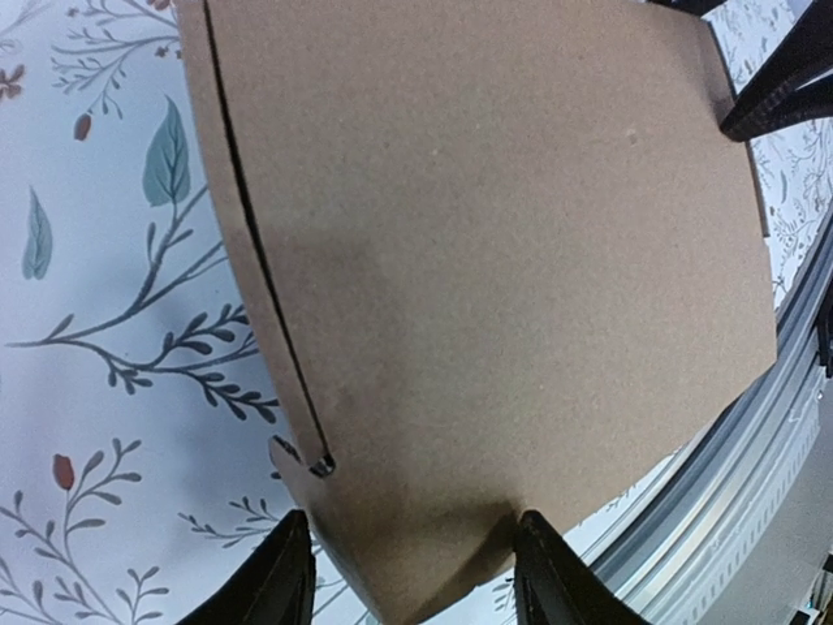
What is the depth gap between the gripper fingertips and the cardboard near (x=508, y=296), along the approach direction only?
(A) 0.033 m
(B) 0.018 m
B
how much up/down does the arm need to go, in the gripper's frame, to face the cardboard straight on
(A) 0.052 m up
(B) 0.052 m down
A
